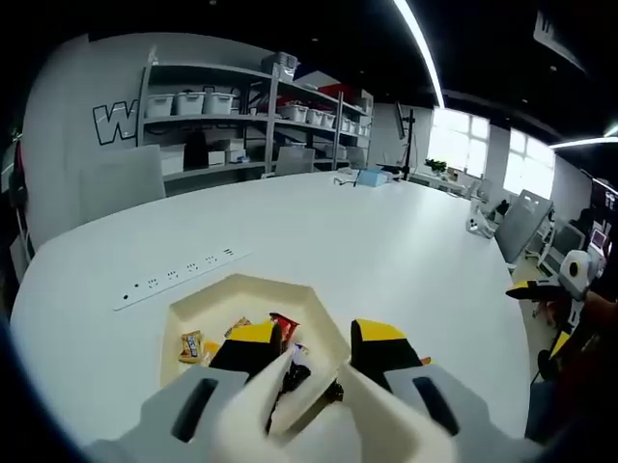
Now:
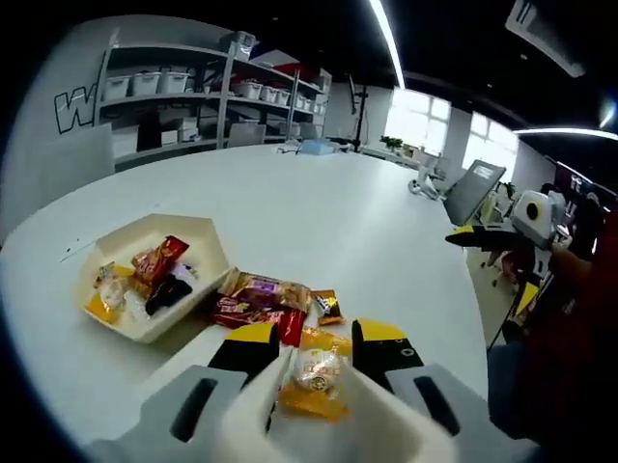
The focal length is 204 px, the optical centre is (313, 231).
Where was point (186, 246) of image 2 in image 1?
[295, 324]
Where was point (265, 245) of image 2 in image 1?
[360, 310]
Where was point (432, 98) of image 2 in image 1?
[471, 117]
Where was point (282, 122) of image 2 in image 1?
[328, 144]
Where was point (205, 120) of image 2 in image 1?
[252, 141]
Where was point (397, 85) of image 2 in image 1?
[437, 104]
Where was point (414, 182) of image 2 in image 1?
[472, 221]
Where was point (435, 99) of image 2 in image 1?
[474, 117]
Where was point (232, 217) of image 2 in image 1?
[318, 274]
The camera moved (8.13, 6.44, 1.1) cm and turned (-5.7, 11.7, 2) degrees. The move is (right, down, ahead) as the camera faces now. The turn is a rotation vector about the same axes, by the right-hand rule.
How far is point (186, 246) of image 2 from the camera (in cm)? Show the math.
Same point in image 1: (295, 324)
Lens distortion: too large to triangulate
Depth: about 19.2 cm
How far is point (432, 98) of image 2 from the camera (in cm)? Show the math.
Same point in image 1: (471, 117)
Lens distortion: too large to triangulate
Depth: about 373.6 cm
